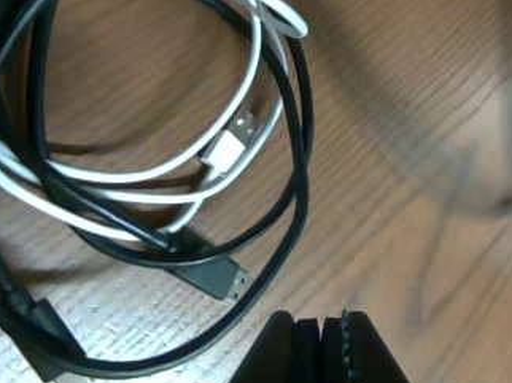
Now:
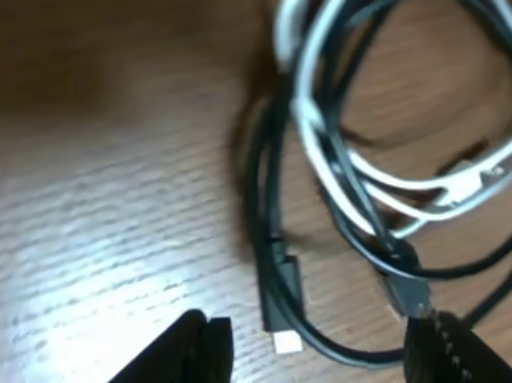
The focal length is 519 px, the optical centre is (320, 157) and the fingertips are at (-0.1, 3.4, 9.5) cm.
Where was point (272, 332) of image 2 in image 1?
[53, 382]
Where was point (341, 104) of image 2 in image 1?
[34, 132]
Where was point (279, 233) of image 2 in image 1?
[20, 282]
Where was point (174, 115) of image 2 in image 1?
out of view
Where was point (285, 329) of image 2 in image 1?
[58, 375]
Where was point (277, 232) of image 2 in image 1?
[12, 283]
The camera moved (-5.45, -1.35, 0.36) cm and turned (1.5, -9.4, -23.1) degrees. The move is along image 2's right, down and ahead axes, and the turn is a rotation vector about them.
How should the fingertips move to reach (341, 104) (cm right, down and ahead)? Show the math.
Same point in image 1: (34, 132)
Lens distortion: small
Without the rotation = (34, 132) rotated by (-1.5, 9.4, 23.1) degrees = (162, 60)
Parallax in x = 162 - 341 = -179 px
Pixels from centre = 162 - 320 = -158 px
Depth = (focal length * move right - pixels from centre * move ahead) / parallax = (519 * (-5.45) - (-158) * 0.36) / (-179) = (-2828.55 - (-56.88)) / (-179) = -2771.67 / (-179) = 15.5 cm
Right of the camera = (x - centre x) * depth / focal length = (341 - 320) * 15.5 / 519 = 0.6 cm
Down from the camera = (y - centre y) * depth / focal length = (104 - 157) * 15.5 / 519 = -1.6 cm
Offset = (right, down, depth) - fingertips = (0.6, -1.6, 15.5) - (-0.1, 3.4, 9.5) = (0.7, -5.0, 6.0) cm
Between the fingers? no
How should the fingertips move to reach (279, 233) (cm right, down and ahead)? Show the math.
Same point in image 1: (20, 282)
Lens distortion: small
Without the rotation = (20, 282) rotated by (-1.5, 9.4, 23.1) degrees = (97, 183)
Parallax in x = 97 - 279 = -182 px
Pixels from centre = 97 - 320 = -223 px
Depth = (focal length * move right - pixels from centre * move ahead) / parallax = (519 * (-5.45) - (-223) * 0.36) / (-182) = (-2828.55 - (-80.28)) / (-182) = -2748.27 / (-182) = 15.1 cm
Right of the camera = (x - centre x) * depth / focal length = (279 - 320) * 15.1 / 519 = -1.2 cm
Down from the camera = (y - centre y) * depth / focal length = (233 - 157) * 15.1 / 519 = 2.2 cm
Offset = (right, down, depth) - fingertips = (-1.2, 2.2, 15.1) - (-0.1, 3.4, 9.5) = (-1.1, -1.2, 5.6) cm
Between the fingers? no
